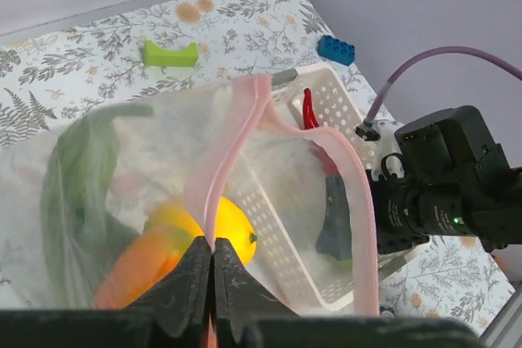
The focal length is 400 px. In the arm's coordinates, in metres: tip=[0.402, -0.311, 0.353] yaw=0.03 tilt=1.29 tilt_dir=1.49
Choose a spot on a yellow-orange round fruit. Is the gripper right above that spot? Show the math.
Yellow-orange round fruit: pixel (236, 228)
Spot straight below the gripper: (110, 322)
Offset right in the picture ≈ 0.022 m
Offset up in the picture ≈ 0.017 m
Picture right, in the arm's axes = (cos(yaw), sin(yaw)) = (cos(0.03), sin(0.03)) = (1.000, 0.030)
Picture up, in the arm's axes = (-sin(yaw), cos(yaw)) = (-0.030, 1.000)
Move = offset right * picture right + offset up * picture up = 0.022 * (1.000, 0.030) + 0.017 * (-0.030, 1.000) = (0.021, 0.018) m
Goal = tip + move = (0.402, -0.311) + (0.021, 0.018) = (0.423, -0.293) m
Length of the move = sqrt(0.021^2 + 0.018^2) = 0.028 m
Lined up (within 0.02 m)? 0.028 >= 0.02, so no
